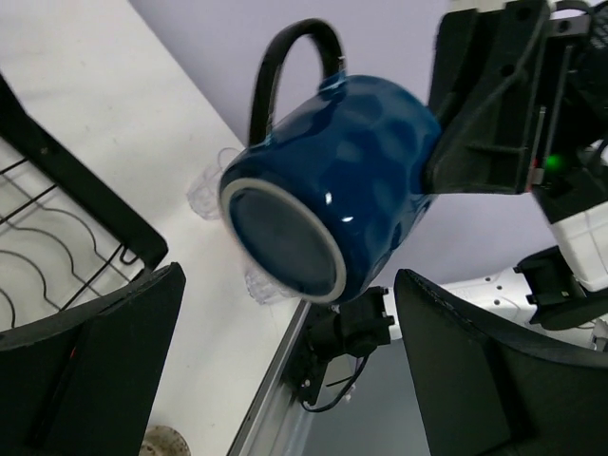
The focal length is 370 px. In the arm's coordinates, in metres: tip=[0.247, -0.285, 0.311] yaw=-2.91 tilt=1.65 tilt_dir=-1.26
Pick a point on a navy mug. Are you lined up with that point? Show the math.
Navy mug: pixel (321, 197)
Spot straight below the gripper: (27, 434)
Error right in the picture ≈ -0.013 m, ignoring height (the point only appears right of the landing spot because of the viewpoint)
Error up in the picture ≈ 0.012 m
Picture right, in the arm's axes = (cos(yaw), sin(yaw)) = (cos(-2.91), sin(-2.91)) = (-0.973, -0.230)
Picture up, in the arm's axes = (-sin(yaw), cos(yaw)) = (0.230, -0.973)
Move = error right × picture right + error up × picture up = -0.013 × (-0.973, -0.230) + 0.012 × (0.230, -0.973) = (0.015, -0.009) m
New position = tip + move = (0.247, -0.285) + (0.015, -0.009) = (0.262, -0.294) m
Distance to move = √(0.015² + (-0.009)²) = 0.017 m
Lined up (within 0.02 m)? 0.017 < 0.02, so yes
